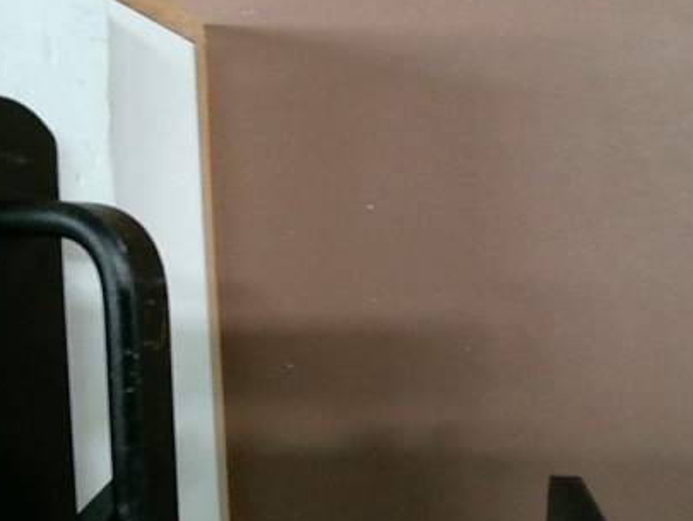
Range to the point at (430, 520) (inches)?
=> 10.7 inches.
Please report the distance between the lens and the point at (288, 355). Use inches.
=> 11.3 inches.
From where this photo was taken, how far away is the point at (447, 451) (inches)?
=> 10.6 inches.
